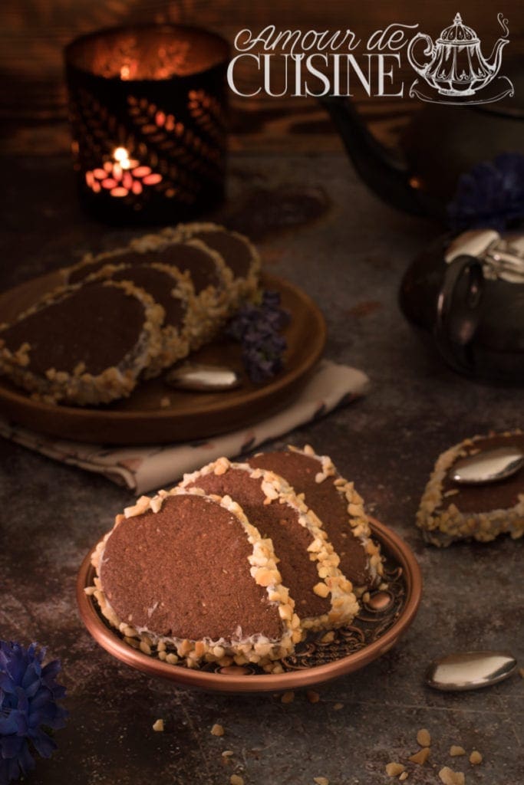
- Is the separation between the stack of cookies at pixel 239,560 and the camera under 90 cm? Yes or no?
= yes
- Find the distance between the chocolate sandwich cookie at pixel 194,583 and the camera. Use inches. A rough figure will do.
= 20
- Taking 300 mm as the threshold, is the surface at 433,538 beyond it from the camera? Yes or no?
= yes
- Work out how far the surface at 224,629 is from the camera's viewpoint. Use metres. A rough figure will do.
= 0.51
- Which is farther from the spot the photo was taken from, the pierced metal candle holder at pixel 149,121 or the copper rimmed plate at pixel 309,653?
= pierced metal candle holder
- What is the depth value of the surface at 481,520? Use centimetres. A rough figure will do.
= 60
